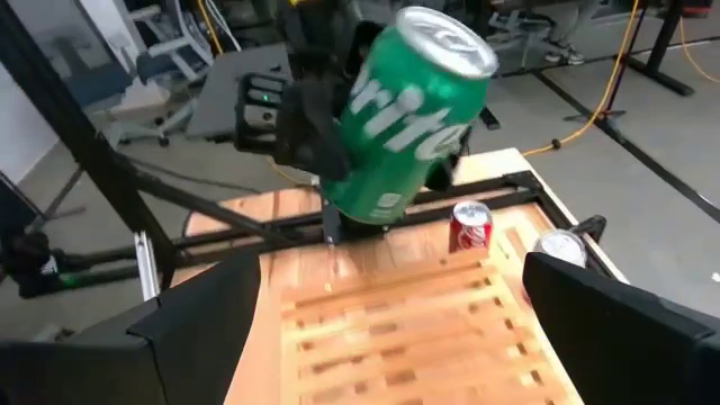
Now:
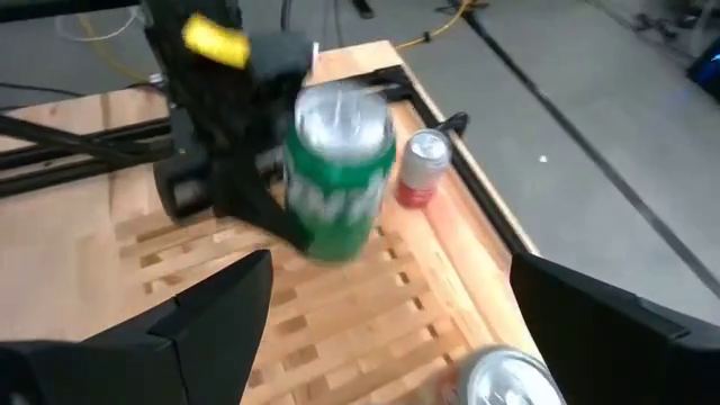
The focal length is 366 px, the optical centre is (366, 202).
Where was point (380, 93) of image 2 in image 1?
[507, 196]
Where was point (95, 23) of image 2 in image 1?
hidden
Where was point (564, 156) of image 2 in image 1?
out of view
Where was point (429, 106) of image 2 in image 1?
[559, 209]
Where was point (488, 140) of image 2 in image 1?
[635, 249]
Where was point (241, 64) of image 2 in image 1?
hidden
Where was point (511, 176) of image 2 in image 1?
[670, 294]
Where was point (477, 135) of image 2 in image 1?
[620, 244]
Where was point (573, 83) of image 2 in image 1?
out of view
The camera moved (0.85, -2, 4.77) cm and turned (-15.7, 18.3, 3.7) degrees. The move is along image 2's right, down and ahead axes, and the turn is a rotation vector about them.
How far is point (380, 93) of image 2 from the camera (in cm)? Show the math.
Match in image 1: (507, 196)
Lens distortion: small
Corrected for the turn = (507, 196) rotated by (15.7, -18.3, -3.7) degrees = (383, 90)
Disparity in x = 383 − 380 = 3 px, too small to triangulate
Depth ≈ 69.9 cm
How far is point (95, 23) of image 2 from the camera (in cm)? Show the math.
Match in image 1: hidden, so can't triangulate
Depth ≈ 204.2 cm
